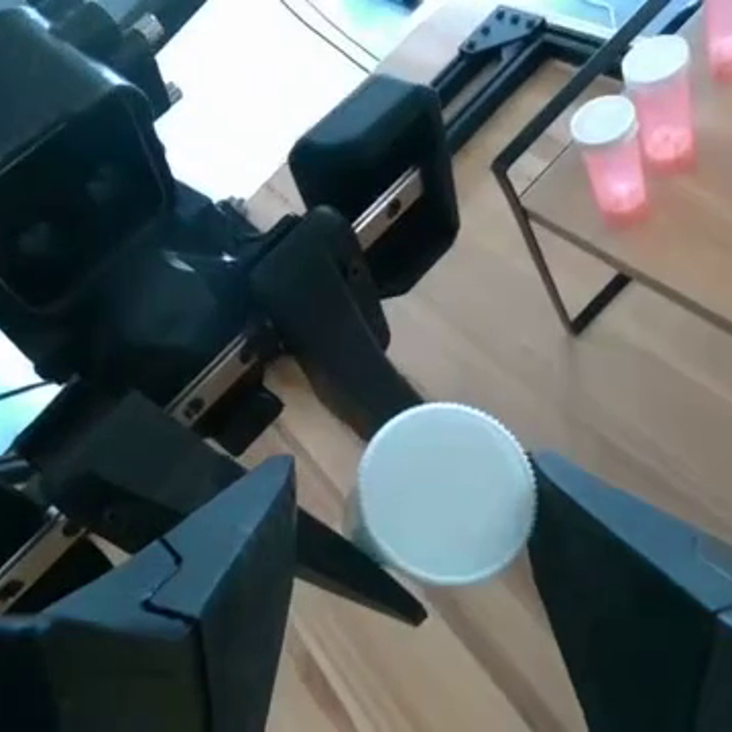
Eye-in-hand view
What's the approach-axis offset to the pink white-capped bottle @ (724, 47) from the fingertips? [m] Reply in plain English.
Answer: Ignoring sideways offset, the pink white-capped bottle @ (724, 47) is ahead of the fingertips along the tool axis by 0.262m.
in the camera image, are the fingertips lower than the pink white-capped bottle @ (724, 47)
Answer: Yes.
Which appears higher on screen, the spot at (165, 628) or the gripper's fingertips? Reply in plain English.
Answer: In the picture, the gripper's fingertips appear higher than the spot at (165, 628).
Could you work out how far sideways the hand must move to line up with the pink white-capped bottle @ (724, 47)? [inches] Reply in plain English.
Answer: For the fingers to line up with the pink white-capped bottle @ (724, 47), the hand should shift 6.7in to the right.
